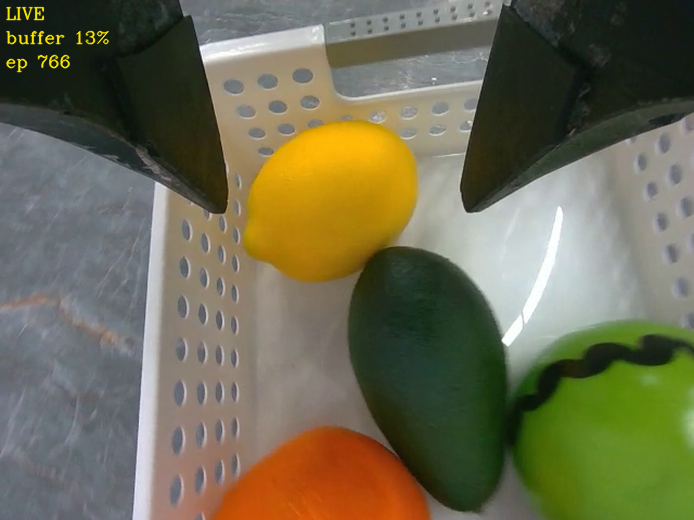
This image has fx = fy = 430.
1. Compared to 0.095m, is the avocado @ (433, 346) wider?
No.
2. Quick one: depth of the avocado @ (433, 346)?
About 0.149m.
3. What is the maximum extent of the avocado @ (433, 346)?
Around 0.088m, longest side.
